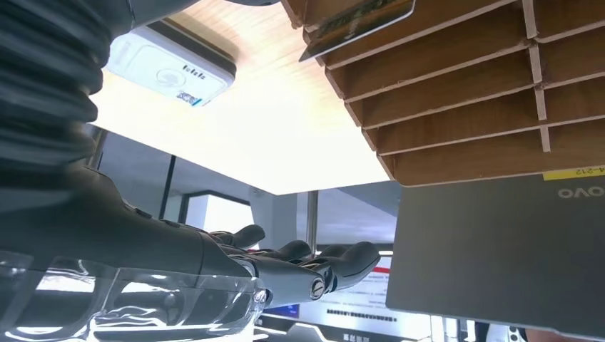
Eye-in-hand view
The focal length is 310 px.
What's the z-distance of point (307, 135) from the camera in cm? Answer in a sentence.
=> I'd say 47.8 centimeters.
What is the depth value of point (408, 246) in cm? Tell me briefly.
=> 31.4 centimeters.
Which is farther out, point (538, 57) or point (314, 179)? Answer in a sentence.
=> That's point (314, 179).
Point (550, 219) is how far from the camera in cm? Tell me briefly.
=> 26.5 centimeters.
